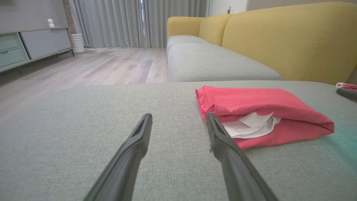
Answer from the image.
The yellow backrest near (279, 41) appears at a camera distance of 0.749 m.
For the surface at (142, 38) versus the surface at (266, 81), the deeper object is the surface at (142, 38).
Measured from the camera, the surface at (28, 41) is 1.535 m away.
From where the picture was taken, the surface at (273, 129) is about 0.218 m away.
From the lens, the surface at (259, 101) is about 0.229 m away.
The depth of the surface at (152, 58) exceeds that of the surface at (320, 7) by 1.812 m.
